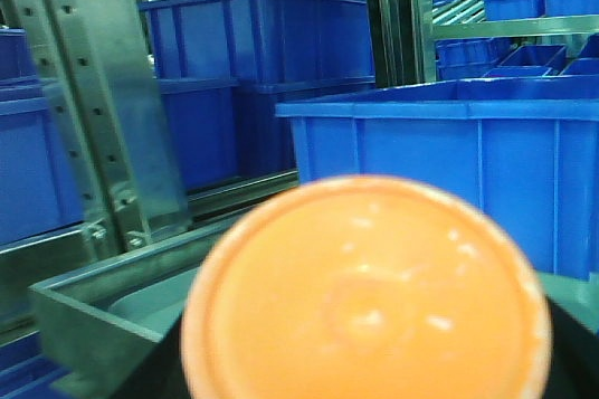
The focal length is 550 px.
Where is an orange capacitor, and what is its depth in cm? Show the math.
Position in the image: (367, 319)
Edge pixels: (183, 319), (550, 319)
Apparent span = 550 - 183 = 367 px
Physical span ≈ 5.6 cm
Distance = focal length × physical span / apparent span = 550 × 5.6 / 367 = 8.4 cm
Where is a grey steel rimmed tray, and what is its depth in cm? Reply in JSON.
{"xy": [102, 314], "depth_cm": 46.4}
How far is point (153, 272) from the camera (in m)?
0.578
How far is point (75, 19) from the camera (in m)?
0.589
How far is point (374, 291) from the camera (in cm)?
8.6
